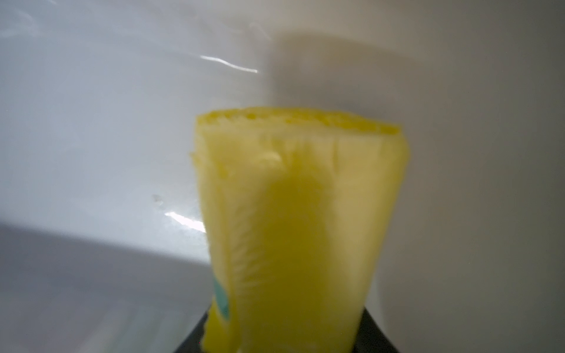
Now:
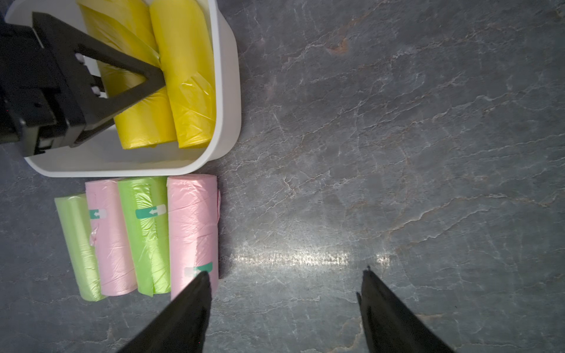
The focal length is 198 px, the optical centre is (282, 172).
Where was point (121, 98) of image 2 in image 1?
moved
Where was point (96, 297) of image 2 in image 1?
out of view
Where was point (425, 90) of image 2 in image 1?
out of view
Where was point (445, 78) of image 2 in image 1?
out of view
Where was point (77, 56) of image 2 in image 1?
moved
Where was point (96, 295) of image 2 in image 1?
out of view
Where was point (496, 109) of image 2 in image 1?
out of view
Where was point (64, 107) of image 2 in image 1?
moved
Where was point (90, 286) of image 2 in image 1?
out of view
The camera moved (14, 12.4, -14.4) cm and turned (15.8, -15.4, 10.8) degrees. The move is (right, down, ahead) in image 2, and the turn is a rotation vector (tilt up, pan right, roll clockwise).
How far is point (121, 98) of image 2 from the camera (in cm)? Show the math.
Match in image 1: it moved, so can't triangulate
Estimated depth ≈ 14.5 cm
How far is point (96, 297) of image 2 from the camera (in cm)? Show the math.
Match in image 1: out of view, so can't triangulate
Estimated depth ≈ 24.6 cm
